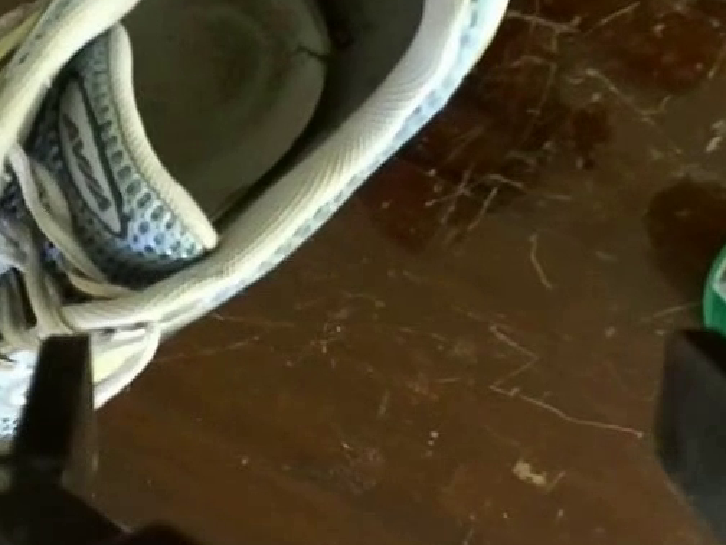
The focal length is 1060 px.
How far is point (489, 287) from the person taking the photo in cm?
31.9

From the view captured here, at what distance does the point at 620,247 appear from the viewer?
1.029 ft

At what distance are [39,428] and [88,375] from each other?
0.015 meters

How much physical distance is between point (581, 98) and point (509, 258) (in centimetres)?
4.9

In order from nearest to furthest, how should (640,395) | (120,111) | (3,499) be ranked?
1. (3,499)
2. (120,111)
3. (640,395)

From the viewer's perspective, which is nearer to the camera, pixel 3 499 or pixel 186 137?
pixel 3 499

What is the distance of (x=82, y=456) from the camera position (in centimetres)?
12.7

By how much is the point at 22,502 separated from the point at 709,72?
0.244m

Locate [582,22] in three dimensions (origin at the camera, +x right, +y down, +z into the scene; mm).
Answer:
(58, -68, 298)

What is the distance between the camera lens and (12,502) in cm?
10.5

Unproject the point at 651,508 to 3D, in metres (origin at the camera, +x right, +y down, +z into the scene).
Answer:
(0.083, 0.069, 0.334)

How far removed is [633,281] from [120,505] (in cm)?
17.6

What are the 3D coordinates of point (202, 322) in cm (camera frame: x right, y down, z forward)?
(-5.1, 1.6, 32.8)

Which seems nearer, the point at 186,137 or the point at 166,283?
the point at 166,283

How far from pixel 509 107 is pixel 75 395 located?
0.202 m

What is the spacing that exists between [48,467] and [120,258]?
0.382ft

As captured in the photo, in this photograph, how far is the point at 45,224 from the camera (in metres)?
0.222

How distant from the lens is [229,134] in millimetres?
290

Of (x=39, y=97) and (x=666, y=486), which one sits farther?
(x=666, y=486)

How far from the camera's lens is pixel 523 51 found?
30.1 centimetres

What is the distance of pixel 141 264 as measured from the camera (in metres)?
0.226

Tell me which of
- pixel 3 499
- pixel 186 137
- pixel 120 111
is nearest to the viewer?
pixel 3 499

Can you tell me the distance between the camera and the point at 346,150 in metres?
0.225
